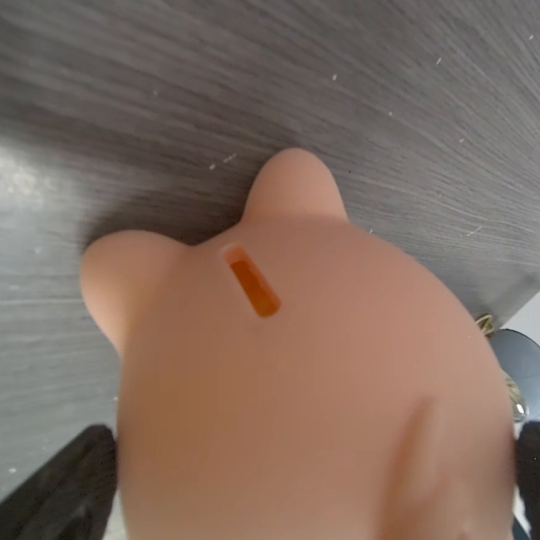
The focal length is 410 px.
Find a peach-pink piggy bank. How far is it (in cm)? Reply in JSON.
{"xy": [315, 419], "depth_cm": 7.6}
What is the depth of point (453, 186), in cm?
21.6
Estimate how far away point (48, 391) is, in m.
0.154
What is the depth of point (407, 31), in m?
0.130
